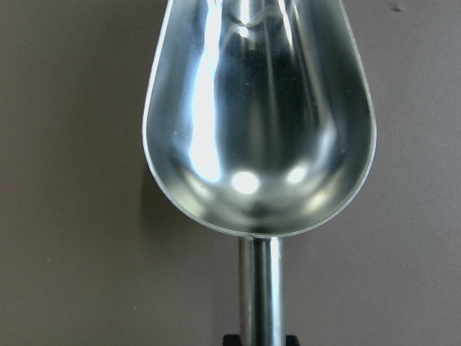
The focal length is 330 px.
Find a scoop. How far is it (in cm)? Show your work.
Pixel: (260, 127)
Edges: (152, 173), (367, 173)
Apparent size = 367 − 152 = 215 px
Real size ≈ 9.2 cm
Depth = focal length × real size / apparent size = 330 × 9.2 / 215 = 14.1 cm
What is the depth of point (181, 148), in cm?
14.1
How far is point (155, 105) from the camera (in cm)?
14.1
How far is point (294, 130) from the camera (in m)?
0.146
